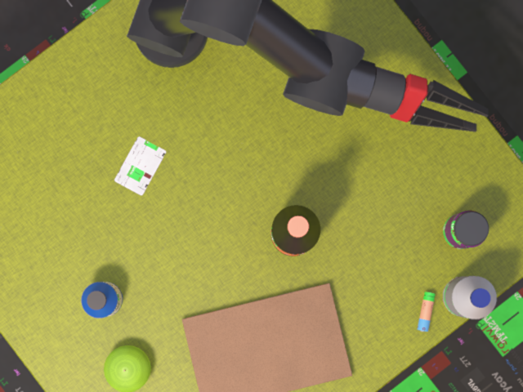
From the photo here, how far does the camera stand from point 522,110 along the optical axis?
2.656 metres

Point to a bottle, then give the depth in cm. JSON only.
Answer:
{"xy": [470, 296], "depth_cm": 197.2}

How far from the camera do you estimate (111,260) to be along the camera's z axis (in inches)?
84.42

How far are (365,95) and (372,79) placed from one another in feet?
0.083

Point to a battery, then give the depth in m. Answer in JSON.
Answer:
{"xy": [426, 311], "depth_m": 2.120}

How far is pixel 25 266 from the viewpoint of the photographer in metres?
2.144

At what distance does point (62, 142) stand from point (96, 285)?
0.268 m

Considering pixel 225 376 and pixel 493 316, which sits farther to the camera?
pixel 493 316

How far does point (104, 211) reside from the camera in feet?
7.053

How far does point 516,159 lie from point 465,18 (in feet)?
1.658

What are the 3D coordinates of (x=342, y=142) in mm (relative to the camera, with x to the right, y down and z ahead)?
(138, -91, 2157)

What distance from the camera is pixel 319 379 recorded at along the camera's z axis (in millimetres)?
2111

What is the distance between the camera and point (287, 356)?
211.3 cm

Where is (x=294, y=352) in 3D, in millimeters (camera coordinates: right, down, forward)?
(55, 260, 2114)

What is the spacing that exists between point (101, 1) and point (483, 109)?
117.3cm

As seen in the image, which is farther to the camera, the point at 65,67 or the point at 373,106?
the point at 65,67

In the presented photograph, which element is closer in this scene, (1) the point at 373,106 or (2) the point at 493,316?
(1) the point at 373,106

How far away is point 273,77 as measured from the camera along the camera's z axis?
216.4cm

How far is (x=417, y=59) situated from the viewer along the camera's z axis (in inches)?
85.28
